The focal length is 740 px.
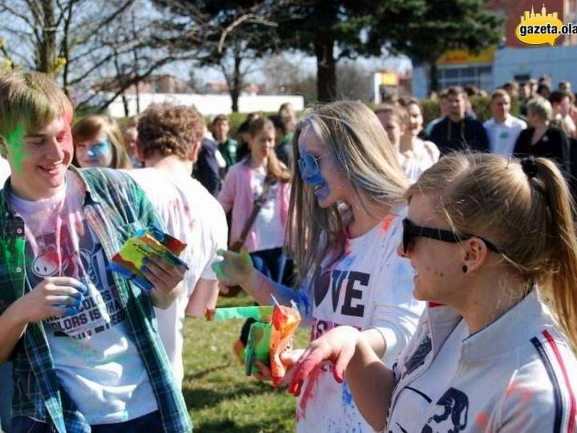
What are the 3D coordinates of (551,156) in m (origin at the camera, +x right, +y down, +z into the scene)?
(2.62, -0.60, 7.39)

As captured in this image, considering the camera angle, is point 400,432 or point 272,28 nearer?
point 400,432

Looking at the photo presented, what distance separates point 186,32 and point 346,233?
46.0ft

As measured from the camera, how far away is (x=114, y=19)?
12.2 meters

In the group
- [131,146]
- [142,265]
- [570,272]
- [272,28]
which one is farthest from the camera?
[272,28]

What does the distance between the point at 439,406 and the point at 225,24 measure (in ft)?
60.0

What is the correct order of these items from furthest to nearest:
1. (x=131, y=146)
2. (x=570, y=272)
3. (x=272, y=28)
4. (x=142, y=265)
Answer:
(x=272, y=28), (x=131, y=146), (x=142, y=265), (x=570, y=272)

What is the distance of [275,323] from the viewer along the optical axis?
73.9 inches

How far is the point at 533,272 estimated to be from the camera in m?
1.60

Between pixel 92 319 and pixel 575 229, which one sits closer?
pixel 575 229

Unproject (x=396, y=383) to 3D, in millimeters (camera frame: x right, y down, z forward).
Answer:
(275, 427, 1896)

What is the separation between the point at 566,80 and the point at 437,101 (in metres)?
22.3

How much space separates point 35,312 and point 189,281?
1.08 meters

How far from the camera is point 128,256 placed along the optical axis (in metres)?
2.08

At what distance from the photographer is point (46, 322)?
2152 mm

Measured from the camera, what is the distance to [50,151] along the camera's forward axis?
2156 millimetres

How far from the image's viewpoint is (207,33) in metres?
16.8

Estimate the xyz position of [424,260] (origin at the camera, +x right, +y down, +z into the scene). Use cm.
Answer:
(30, 10, 166)

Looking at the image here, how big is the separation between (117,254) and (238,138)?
13357mm

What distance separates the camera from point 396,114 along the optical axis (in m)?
5.51

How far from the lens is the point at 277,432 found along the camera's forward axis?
4.64 m

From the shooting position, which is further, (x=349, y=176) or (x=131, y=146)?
(x=131, y=146)

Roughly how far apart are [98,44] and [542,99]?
729 cm
